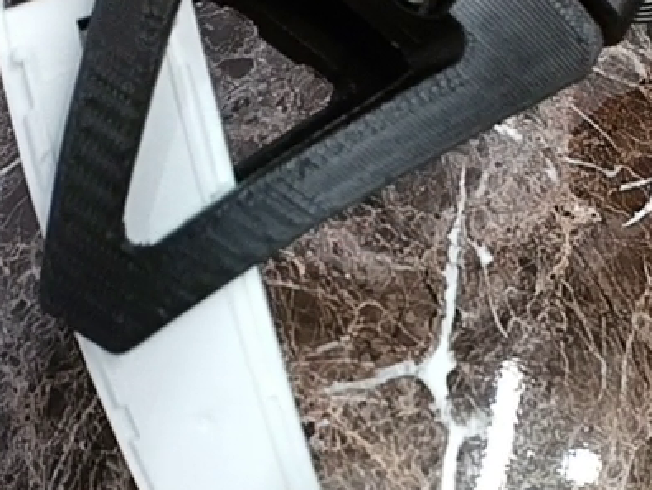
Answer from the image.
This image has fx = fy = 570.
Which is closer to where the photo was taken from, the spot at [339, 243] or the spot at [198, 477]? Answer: The spot at [198, 477] is closer to the camera.
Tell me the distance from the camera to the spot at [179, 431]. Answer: Roughly 8.2 cm.
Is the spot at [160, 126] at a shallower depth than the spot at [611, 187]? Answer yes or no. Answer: yes
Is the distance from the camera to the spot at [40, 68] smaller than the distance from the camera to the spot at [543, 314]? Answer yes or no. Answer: yes
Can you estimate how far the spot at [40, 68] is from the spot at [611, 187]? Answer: ~27.2 cm
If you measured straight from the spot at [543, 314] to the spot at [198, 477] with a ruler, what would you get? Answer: My estimate is 18.4 cm.
